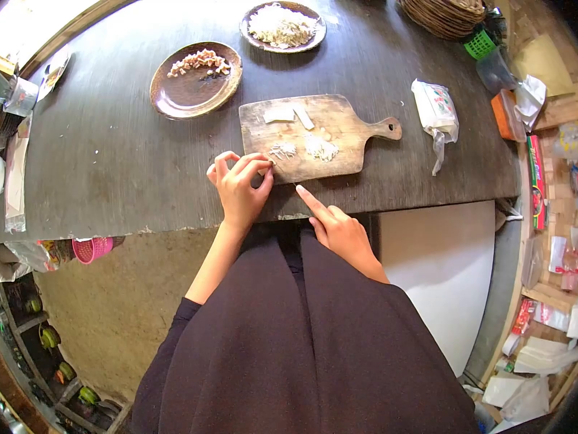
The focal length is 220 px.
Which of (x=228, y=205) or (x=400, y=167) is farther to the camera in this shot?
(x=400, y=167)

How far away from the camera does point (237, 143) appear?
38.6 centimetres

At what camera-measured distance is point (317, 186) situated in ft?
1.325

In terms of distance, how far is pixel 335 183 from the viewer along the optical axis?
408mm

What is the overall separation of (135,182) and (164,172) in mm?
74

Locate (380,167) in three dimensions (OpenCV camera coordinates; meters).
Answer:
(0.183, -0.098, 0.411)

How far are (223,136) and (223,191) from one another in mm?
118

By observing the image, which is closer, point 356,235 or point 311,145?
point 356,235

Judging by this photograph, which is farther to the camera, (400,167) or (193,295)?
(400,167)

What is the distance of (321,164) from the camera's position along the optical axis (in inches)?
15.26

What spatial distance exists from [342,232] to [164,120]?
15.66 inches

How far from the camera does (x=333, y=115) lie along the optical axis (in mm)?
384

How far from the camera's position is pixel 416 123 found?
415mm

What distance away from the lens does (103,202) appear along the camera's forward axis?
1.213 feet

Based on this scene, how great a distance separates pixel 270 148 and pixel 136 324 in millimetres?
1790

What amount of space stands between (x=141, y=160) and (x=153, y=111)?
108 mm

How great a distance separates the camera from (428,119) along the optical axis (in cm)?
39.2

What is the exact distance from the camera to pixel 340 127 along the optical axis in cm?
38.9

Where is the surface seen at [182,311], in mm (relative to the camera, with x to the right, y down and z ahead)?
(-187, 169, 341)

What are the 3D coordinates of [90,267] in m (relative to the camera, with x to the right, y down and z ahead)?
(-1.611, 0.420, 1.253)

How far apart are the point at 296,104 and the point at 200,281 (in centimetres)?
36.0
